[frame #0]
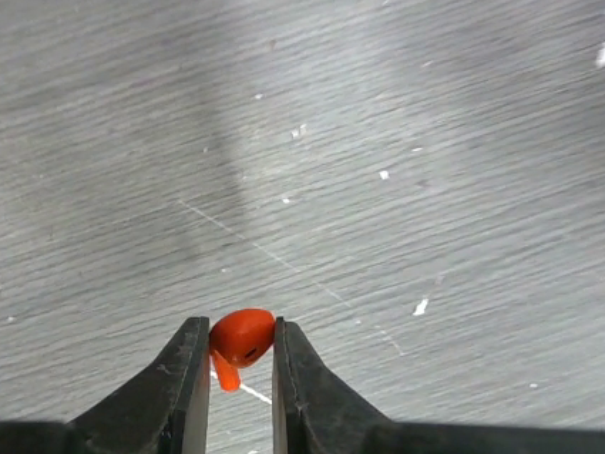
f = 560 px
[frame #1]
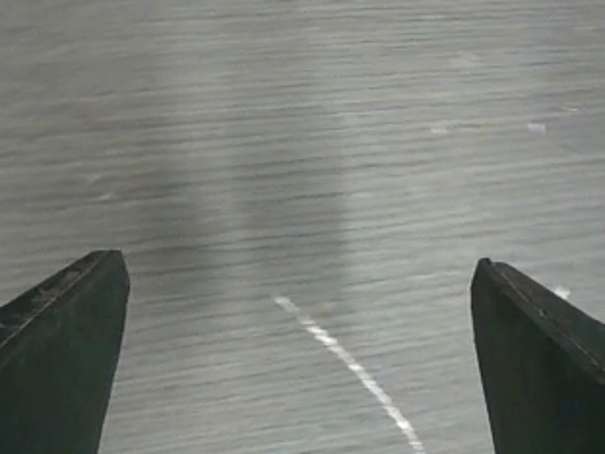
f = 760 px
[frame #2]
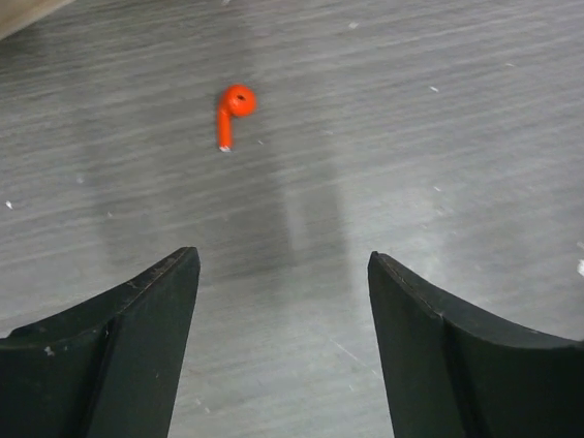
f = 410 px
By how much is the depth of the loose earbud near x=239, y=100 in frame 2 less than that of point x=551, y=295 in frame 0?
3.5 centimetres.
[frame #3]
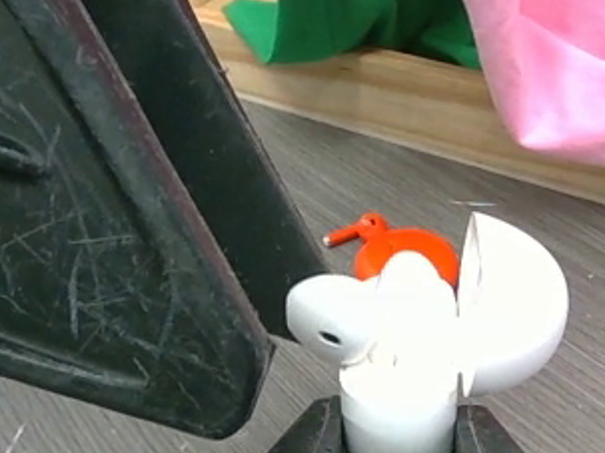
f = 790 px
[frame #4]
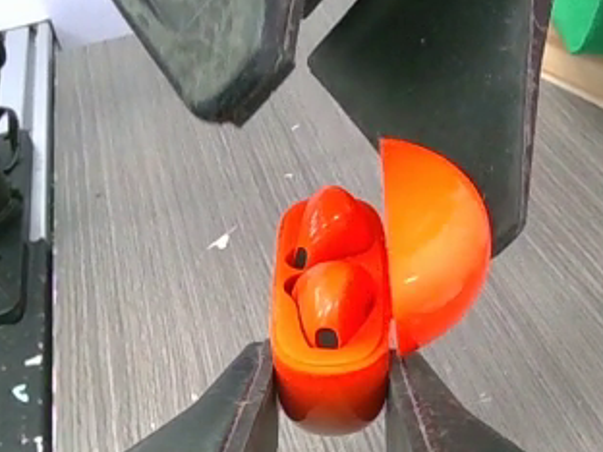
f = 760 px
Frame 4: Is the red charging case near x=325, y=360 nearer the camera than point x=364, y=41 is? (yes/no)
Yes.
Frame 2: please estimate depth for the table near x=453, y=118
21.4 centimetres.
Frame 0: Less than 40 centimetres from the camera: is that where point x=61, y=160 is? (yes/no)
Yes.
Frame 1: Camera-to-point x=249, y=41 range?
22.5 centimetres.
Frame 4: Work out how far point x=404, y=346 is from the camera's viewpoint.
12.1 centimetres.
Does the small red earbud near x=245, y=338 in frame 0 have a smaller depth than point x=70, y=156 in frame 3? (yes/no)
No.
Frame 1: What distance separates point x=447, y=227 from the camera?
24.6 centimetres.
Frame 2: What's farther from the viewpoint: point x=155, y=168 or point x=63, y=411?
Point x=155, y=168.
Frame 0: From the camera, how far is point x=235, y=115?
17.5 centimetres.
